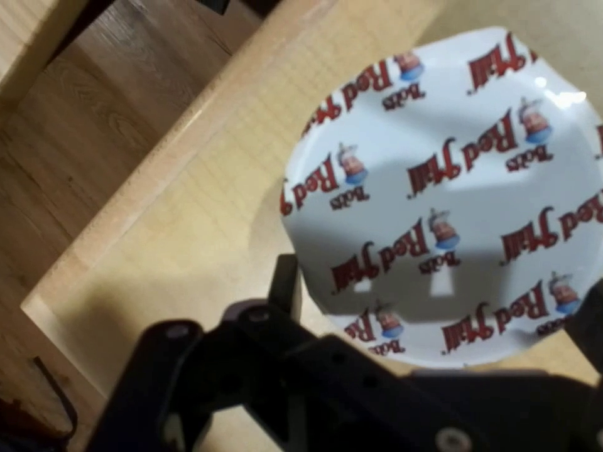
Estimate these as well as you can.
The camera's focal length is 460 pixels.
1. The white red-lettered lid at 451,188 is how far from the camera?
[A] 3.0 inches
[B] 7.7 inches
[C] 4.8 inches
C
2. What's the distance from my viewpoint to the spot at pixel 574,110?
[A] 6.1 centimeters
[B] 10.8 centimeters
B
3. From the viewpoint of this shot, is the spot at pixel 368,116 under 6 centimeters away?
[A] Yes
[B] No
B
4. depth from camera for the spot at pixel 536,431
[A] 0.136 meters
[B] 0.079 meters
B
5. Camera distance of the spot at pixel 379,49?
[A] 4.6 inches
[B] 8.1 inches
B
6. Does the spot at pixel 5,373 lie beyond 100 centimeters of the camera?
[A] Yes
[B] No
A
